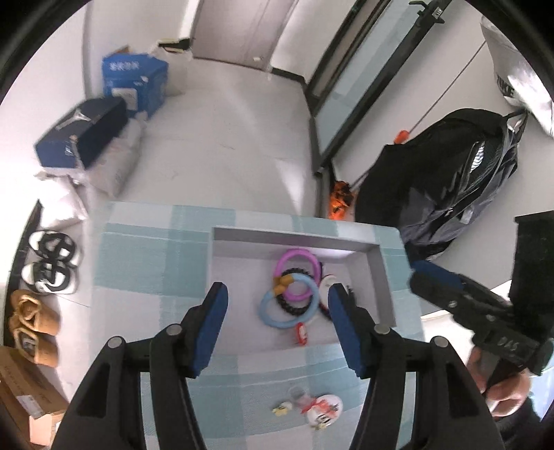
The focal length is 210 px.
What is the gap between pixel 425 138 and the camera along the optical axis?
0.36 metres

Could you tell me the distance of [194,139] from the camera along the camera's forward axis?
2.833 ft

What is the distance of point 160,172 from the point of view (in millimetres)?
720

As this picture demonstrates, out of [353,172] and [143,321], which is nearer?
[143,321]

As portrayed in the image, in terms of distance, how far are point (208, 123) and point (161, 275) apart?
1022 mm

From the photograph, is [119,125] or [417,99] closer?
[417,99]

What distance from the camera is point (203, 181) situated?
0.77m

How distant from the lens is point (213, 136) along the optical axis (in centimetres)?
91.7

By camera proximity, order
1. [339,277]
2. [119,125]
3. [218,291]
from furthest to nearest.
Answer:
[119,125] > [339,277] > [218,291]

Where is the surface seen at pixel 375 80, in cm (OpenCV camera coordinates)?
(35.8, -56.5, 55.4)

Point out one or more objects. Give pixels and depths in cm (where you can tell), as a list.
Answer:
- grey tray [381, 273]: 21.1 cm
- black backpack [450, 173]: 22.7 cm
- small red charm [302, 332]: 17.9 cm
- round badge [324, 410]: 16.6 cm
- purple ring [298, 263]
- blue ring [277, 314]

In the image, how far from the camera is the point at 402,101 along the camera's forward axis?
54.6cm

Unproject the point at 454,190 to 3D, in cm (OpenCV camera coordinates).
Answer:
(26.4, -6.8, 23.0)

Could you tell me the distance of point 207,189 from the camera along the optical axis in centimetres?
76.6

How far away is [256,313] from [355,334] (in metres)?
0.14

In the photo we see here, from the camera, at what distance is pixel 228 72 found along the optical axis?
137.0 centimetres

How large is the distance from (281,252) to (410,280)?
0.13m

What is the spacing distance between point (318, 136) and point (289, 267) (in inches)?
42.93
